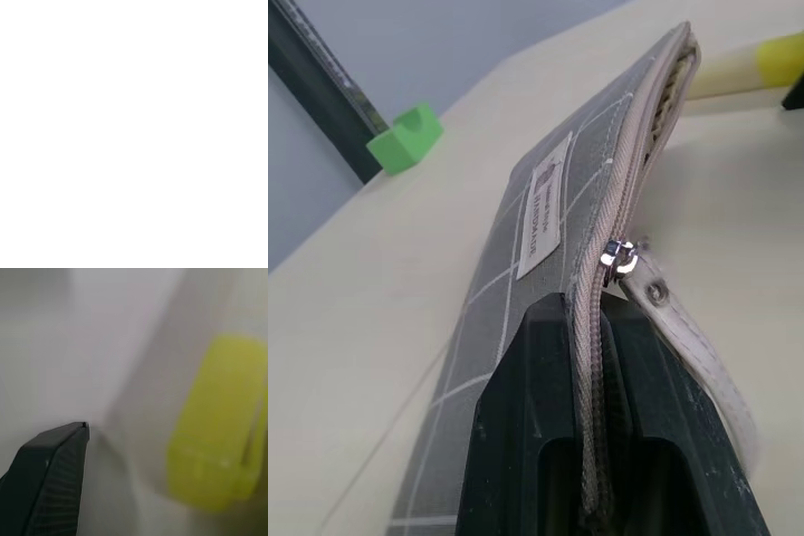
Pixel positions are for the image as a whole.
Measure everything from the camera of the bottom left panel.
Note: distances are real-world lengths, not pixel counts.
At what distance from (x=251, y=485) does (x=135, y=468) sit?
0.029m

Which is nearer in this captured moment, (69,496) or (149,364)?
(69,496)

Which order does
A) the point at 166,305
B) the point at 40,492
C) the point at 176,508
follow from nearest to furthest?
the point at 40,492, the point at 176,508, the point at 166,305

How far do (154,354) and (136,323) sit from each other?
0.050ft

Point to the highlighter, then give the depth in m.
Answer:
[238, 394], 0.085 m

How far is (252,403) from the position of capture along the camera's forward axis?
83mm

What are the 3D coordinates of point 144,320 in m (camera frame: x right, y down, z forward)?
(0.004, -0.027, 0.131)

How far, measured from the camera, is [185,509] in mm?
89

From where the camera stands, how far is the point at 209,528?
87mm

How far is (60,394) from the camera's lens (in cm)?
11.3

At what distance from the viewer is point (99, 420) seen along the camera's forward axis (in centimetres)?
10.8

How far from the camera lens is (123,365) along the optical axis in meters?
0.119

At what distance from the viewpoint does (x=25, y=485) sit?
0.217 ft

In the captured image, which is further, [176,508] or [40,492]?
[176,508]

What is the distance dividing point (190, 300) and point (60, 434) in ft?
0.241

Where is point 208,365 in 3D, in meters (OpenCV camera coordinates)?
(0.018, -0.009, 0.092)

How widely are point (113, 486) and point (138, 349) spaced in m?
0.047

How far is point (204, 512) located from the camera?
0.089 meters
